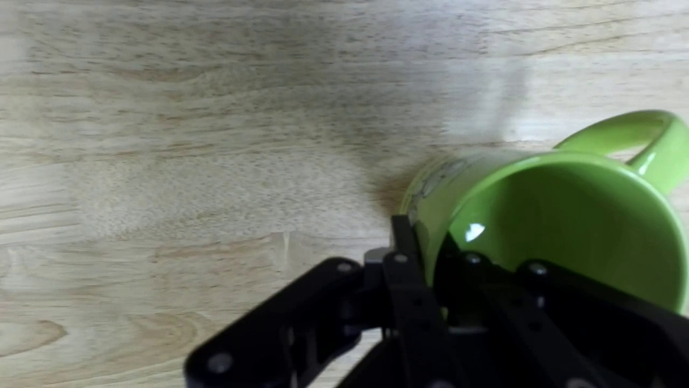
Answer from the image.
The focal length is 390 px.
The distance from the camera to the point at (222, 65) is 231 mm.
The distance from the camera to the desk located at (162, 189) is 244 mm.
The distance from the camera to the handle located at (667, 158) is 152 mm.
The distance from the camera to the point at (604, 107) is 244 mm.
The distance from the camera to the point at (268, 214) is 249 mm.
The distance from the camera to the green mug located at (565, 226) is 193 mm.
